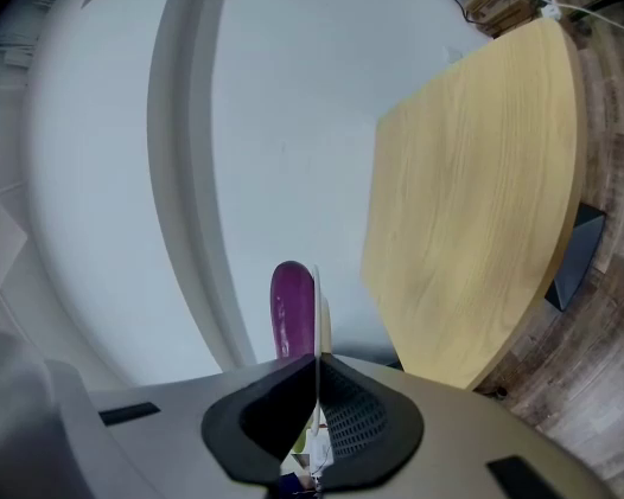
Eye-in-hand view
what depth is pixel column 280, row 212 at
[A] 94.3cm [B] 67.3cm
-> B
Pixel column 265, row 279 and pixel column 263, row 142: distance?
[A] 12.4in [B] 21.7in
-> B
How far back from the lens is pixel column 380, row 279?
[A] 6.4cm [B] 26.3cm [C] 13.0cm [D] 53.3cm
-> D
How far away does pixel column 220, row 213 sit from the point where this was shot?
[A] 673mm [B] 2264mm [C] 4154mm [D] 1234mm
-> A
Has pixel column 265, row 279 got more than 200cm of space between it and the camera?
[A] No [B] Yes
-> A
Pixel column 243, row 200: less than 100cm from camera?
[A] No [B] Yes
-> B
